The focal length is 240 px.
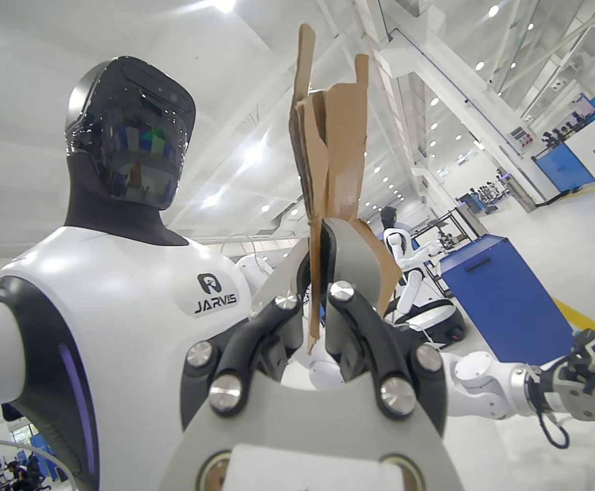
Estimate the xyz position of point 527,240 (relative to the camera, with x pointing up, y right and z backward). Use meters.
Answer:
(0.076, 3.854, -3.557)

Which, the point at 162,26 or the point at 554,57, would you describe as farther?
the point at 554,57

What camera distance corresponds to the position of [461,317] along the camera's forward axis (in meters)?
2.186

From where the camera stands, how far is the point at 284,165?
6094mm

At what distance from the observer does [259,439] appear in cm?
5.5

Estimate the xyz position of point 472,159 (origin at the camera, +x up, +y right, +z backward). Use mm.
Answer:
(2410, 4912, -6024)

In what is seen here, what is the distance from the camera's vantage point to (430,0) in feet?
12.267

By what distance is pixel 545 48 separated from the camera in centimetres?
412.2

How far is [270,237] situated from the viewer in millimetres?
7125

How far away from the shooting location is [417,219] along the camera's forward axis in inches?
258.10

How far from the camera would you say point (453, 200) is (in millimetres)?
6084

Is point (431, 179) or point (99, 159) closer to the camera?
point (99, 159)

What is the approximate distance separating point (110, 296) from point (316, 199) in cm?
24.9

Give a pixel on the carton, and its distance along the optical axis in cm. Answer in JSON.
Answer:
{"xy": [328, 150], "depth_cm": 11.0}

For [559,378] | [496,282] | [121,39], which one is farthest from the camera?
[121,39]

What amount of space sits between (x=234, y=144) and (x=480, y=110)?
5.425 meters

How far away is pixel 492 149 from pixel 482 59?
2.198 metres

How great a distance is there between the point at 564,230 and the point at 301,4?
559.2 centimetres
